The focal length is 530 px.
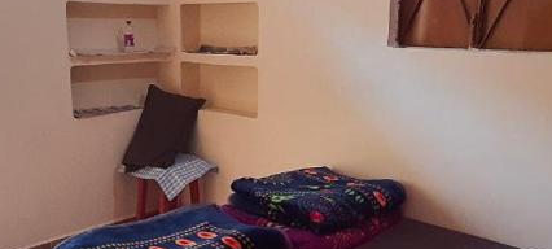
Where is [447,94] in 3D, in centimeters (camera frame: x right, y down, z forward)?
(74, -13, 239)

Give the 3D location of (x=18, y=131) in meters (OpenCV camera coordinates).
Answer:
(-1.49, 0.04, 2.94)

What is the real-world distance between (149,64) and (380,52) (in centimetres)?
187

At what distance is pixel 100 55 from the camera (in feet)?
10.8

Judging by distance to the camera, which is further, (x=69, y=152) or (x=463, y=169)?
(x=69, y=152)

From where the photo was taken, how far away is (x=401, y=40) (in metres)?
2.63

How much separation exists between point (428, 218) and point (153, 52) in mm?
2097

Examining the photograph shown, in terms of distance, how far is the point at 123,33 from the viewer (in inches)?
141

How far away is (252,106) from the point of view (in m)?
3.52

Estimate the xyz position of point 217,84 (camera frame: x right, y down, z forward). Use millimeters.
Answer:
(-427, -273, 3675)

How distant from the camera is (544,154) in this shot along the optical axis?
2175 millimetres

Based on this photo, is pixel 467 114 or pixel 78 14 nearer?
pixel 467 114

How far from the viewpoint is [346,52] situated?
2691 millimetres

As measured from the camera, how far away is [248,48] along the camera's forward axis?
338cm

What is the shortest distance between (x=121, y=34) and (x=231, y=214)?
1853 mm

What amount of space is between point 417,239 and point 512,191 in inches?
17.0

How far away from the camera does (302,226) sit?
2.15 meters

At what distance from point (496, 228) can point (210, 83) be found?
211cm

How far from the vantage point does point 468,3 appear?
2.44m

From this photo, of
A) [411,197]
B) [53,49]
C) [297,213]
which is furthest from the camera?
[53,49]

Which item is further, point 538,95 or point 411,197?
point 411,197

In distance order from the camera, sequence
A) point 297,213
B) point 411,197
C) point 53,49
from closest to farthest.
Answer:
point 297,213 < point 411,197 < point 53,49

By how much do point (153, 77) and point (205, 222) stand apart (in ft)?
6.69
